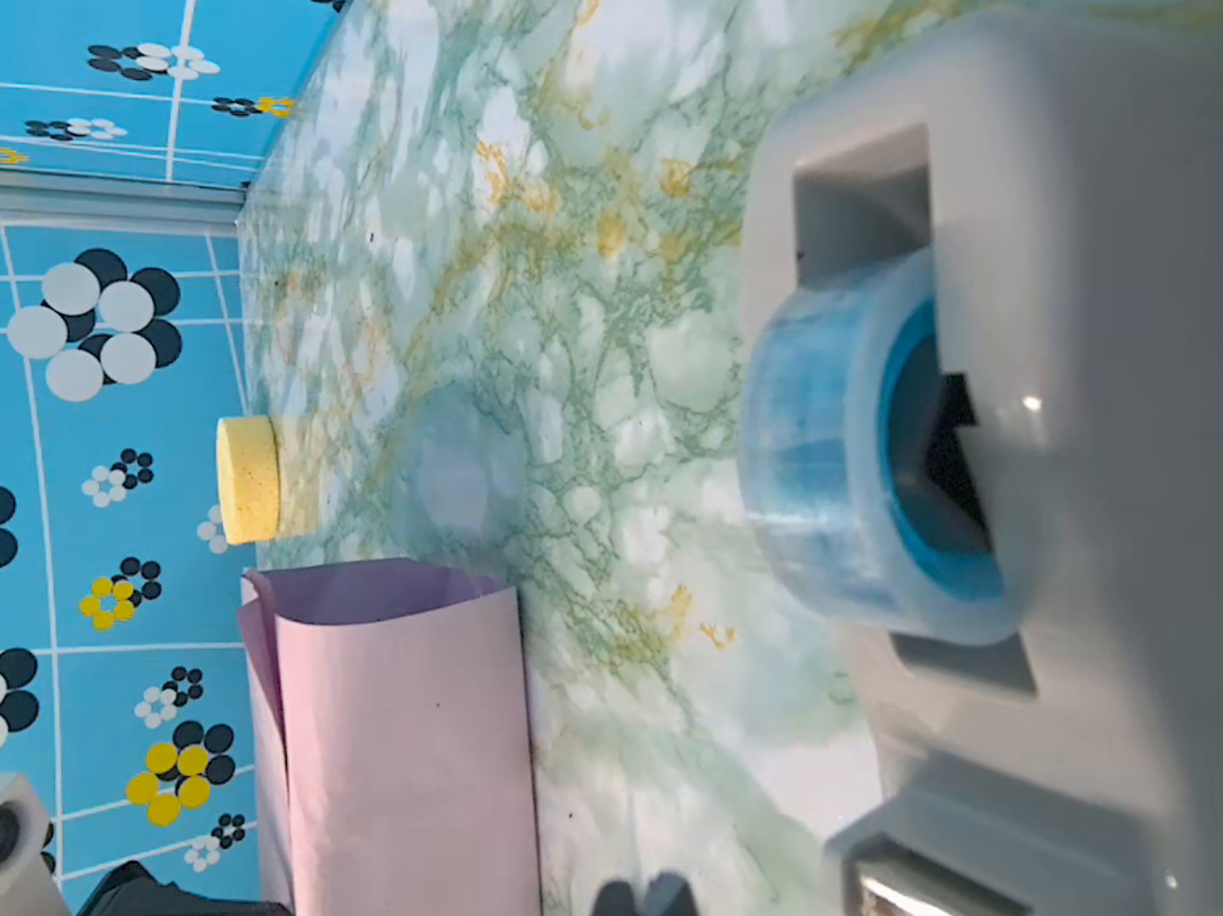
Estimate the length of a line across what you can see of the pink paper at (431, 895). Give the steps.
Actual span ≈ 8.4 cm
Edge pixels: (290, 904), (537, 890)
Span in the image = √((537 − 290)² + (904 − 890)²) = 247 px
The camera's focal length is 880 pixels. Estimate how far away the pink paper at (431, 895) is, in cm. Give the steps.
Distance = focal length × actual span ÷ span in the image = 880 × 8.4 ÷ 247 = 29.9 cm
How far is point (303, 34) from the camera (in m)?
0.597
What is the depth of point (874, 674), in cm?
13.4
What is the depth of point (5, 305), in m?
0.818
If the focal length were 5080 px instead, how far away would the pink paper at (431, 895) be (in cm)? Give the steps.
Distance = focal length × actual span ÷ span in the image = 5080 × 8.4 ÷ 247 = 172.8 cm
